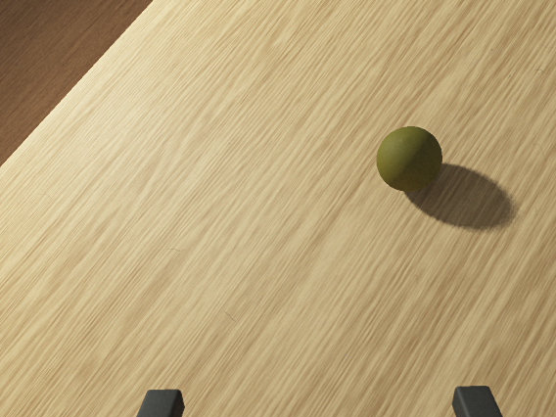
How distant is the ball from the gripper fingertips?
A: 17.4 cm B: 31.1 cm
A
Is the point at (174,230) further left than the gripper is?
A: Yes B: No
A
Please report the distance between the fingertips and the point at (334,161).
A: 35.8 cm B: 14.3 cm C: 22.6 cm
C
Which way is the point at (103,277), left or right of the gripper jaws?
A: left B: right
A
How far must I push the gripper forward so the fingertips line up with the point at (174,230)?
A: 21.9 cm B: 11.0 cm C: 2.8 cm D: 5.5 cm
A
